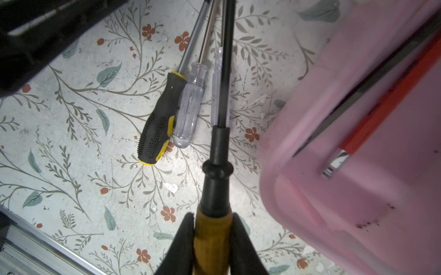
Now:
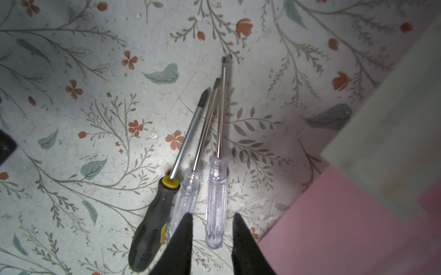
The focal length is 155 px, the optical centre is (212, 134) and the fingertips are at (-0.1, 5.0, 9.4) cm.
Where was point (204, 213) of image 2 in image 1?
[209, 114]
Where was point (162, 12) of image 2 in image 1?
out of view
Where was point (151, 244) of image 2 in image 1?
[159, 129]
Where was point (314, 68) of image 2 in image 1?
out of view
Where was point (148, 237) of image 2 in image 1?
[157, 121]
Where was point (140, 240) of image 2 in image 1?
[149, 126]
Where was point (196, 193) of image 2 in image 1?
[201, 90]
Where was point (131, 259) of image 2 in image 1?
[140, 146]
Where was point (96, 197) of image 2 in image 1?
[109, 104]
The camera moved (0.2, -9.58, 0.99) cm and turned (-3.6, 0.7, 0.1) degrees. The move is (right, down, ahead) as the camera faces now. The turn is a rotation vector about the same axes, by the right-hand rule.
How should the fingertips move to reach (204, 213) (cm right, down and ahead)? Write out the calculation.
In image 1: (209, 114)
Lens distortion: small
Corrected for the turn = (209, 114) rotated by (3.6, -0.7, -0.1) degrees = (207, 104)
Shift in y = 104 − 213 = -109 px
Pixels from centre = 104 − 134 = -30 px
Depth = (focal length × move down − pixels from centre × move ahead) / shift = (155 × (-9.58) − (-30) × 0.99) / (-109) = (-1484.9 − (-29.7)) / (-109) = -1455.2 / (-109) = 13.4 cm
Right of the camera ≈ -0.7 cm
Down from the camera ≈ 6.4 cm
Offset = (right, down, depth) − fingertips = (-0.7, 6.4, 13.4) − (-0.1, 5.0, 9.4) = (-0.6, 1.4, 4.0) cm
Is that point where the fingertips would close? no
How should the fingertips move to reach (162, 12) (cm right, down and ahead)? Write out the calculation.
In image 1: out of view, so can't triangulate
Depth by eye ≈ 11.1 cm
Right of the camera ≈ -3.6 cm
Down from the camera ≈ -8.2 cm
Offset = (right, down, depth) − fingertips = (-3.6, -8.2, 11.1) − (-0.1, 5.0, 9.4) = (-3.5, -13.2, 1.7) cm
Is that point where the fingertips would close? no
